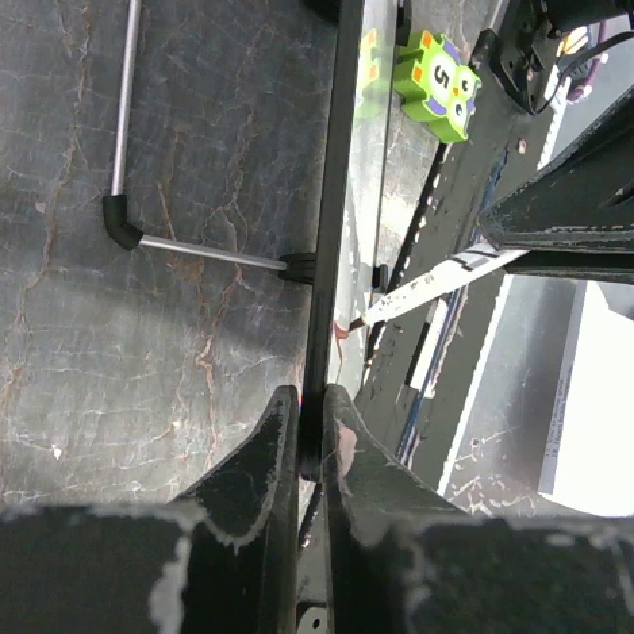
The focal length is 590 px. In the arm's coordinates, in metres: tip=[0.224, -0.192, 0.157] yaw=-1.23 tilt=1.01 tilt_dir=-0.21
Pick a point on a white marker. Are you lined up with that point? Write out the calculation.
White marker: at (479, 260)
Spot straight below the gripper: (100, 350)
Gap right in the picture ≈ 0.068 m
Gap up in the picture ≈ 0.037 m
Picture right, in the arm's axes = (cos(yaw), sin(yaw)) = (cos(-1.23), sin(-1.23)) = (0.334, -0.942)
Picture up, in the arm's axes = (-sin(yaw), cos(yaw)) = (0.942, 0.334)
Move = gap right · picture right + gap up · picture up = 0.068 · (0.334, -0.942) + 0.037 · (0.942, 0.334) = (0.058, -0.052) m
New position = tip + move = (0.224, -0.192) + (0.058, -0.052) = (0.282, -0.244) m
Length of the move = √(0.058² + (-0.052)²) = 0.078 m
Lined up (within 0.02 m)? 0.078 ≥ 0.02, so no
